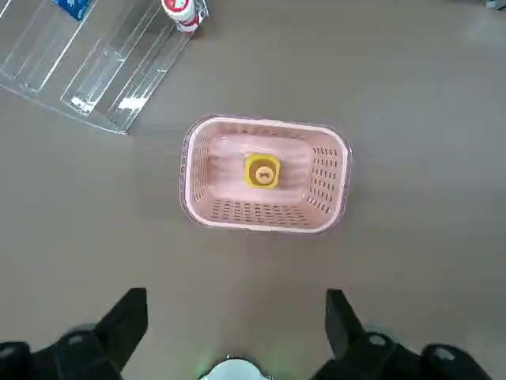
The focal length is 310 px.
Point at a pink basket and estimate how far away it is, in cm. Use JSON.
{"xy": [326, 176], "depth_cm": 61.8}
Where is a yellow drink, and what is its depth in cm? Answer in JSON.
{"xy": [262, 171], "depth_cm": 49.3}
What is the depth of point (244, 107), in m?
0.692
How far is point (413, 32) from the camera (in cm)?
68.6
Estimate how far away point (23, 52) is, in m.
0.508
